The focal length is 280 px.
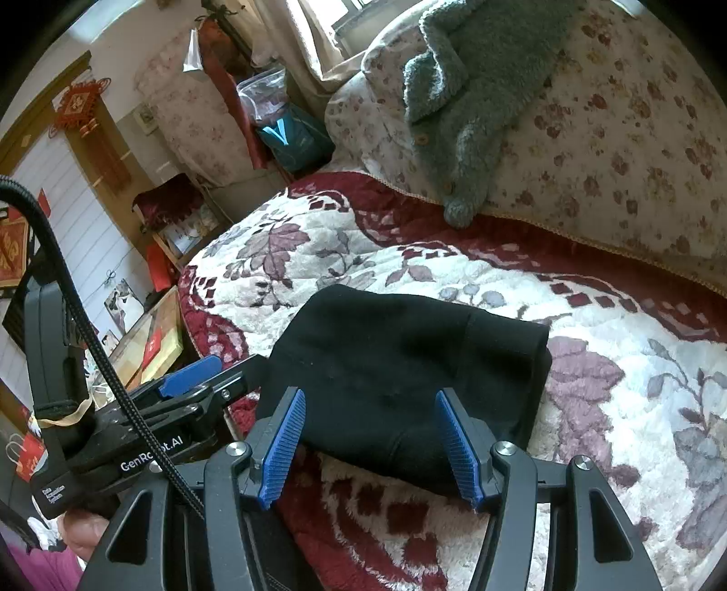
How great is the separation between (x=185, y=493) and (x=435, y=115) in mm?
587

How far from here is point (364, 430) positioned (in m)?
0.167

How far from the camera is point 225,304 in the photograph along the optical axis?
461 millimetres

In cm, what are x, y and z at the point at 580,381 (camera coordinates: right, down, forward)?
(17.2, 4.7, 17.4)

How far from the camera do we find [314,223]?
0.518 metres

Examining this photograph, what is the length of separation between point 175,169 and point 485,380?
1.834 meters

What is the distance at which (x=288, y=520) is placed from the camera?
0.208 meters

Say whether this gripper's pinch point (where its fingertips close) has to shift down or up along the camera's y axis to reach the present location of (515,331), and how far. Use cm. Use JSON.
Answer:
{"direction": "up", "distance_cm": 3.2}

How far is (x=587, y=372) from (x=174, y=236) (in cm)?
156.6

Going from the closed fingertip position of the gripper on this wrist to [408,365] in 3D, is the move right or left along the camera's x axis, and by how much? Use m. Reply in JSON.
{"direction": "right", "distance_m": 0.029}

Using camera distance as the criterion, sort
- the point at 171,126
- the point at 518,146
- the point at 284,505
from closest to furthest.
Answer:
the point at 284,505, the point at 518,146, the point at 171,126

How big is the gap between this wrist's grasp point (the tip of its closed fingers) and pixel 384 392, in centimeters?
6.7

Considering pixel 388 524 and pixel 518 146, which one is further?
pixel 518 146

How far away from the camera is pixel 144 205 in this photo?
3.224ft

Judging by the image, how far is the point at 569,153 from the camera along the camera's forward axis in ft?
0.884

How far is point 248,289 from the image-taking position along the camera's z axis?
0.468 m

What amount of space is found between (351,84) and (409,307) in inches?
30.44

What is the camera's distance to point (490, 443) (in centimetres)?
7.7

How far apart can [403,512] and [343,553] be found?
0.208ft

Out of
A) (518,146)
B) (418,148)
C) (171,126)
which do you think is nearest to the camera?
(518,146)

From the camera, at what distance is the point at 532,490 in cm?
5.4

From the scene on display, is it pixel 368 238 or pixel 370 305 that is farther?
pixel 368 238

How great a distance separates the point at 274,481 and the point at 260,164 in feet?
3.442

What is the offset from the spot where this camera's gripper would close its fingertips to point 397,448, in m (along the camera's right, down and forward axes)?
(0.017, 0.034, 0.016)

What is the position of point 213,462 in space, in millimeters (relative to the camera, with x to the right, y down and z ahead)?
(-46, 42, 68)

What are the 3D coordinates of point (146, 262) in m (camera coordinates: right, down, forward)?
(-1.427, -0.391, 1.385)
